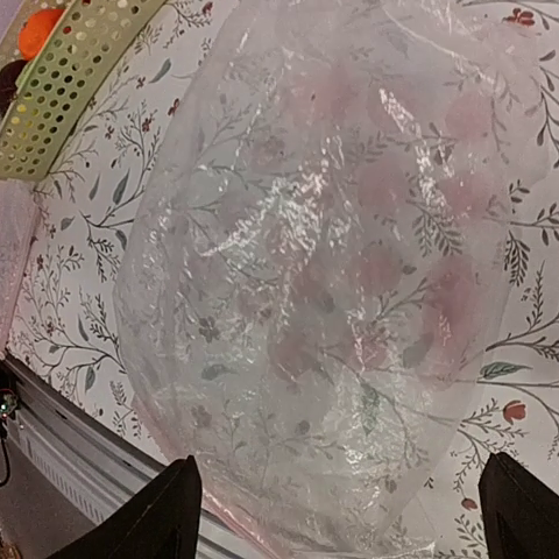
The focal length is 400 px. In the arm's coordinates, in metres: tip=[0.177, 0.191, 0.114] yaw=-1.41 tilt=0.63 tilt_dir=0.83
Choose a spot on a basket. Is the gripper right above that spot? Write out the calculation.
Basket: at (93, 34)
Going straight down, the gripper lands at: (426, 388)
Offset right in the picture ≈ -0.259 m
Offset up in the picture ≈ 0.285 m
Picture right, in the arm's axes = (cos(yaw), sin(yaw)) = (cos(-1.41), sin(-1.41)) = (0.160, -0.987)
Picture up, in the arm's axes = (-sin(yaw), cos(yaw)) = (0.987, 0.160)
Move = offset right × picture right + offset up × picture up = -0.259 × (0.160, -0.987) + 0.285 × (0.987, 0.160) = (0.240, 0.301) m
Goal = tip + move = (0.177, 0.191) + (0.240, 0.301) = (0.417, 0.492) m
Distance to move = √(0.240² + 0.301²) = 0.385 m
Lined up (within 0.02 m)? 0.385 ≥ 0.02, so no
